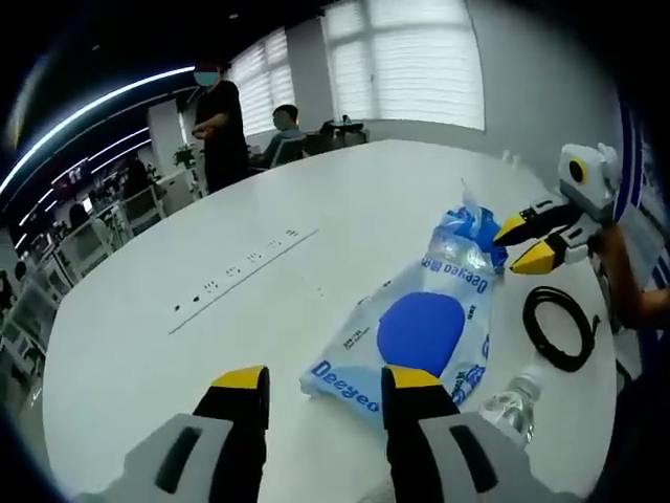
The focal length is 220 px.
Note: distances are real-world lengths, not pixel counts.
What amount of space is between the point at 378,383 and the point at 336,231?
0.275 meters

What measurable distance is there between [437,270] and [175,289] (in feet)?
1.276

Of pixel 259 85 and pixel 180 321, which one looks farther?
pixel 259 85

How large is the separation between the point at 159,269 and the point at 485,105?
94.28 inches

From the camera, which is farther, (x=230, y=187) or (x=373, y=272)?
(x=230, y=187)

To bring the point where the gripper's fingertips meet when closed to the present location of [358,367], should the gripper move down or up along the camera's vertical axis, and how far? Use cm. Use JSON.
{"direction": "down", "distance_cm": 3.1}

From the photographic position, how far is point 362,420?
14.4 centimetres

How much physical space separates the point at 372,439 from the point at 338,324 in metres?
0.123

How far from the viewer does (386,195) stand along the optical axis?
49.5 centimetres

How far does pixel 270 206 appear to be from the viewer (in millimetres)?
516

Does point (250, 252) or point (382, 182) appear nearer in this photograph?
point (250, 252)

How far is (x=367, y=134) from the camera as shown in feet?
7.278

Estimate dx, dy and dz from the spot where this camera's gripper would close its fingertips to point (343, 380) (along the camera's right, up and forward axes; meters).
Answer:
(0.013, -0.038, 0.029)

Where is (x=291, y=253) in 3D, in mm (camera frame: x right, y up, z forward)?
(-61, 19, 342)

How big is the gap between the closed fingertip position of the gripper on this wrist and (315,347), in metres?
0.088

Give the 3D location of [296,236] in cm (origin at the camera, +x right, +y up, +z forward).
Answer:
(-5.9, 5.1, 38.3)

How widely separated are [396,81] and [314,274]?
2432 mm

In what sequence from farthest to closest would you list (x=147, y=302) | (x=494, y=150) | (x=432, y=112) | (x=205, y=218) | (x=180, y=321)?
(x=432, y=112) > (x=494, y=150) > (x=205, y=218) > (x=147, y=302) > (x=180, y=321)

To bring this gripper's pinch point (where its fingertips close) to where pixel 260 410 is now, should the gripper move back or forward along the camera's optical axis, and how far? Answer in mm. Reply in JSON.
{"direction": "back", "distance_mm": 49}

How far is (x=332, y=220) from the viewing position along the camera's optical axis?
1.365 ft

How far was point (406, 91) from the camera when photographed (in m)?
1.633

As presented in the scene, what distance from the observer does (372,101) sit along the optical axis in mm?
1935

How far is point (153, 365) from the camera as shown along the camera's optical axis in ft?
0.616

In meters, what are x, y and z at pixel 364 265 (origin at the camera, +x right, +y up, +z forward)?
(0.046, 0.000, 0.298)

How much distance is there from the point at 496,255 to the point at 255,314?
1.034 ft

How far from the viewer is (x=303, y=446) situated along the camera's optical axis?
12.9cm

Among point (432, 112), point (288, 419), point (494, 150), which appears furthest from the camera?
point (432, 112)
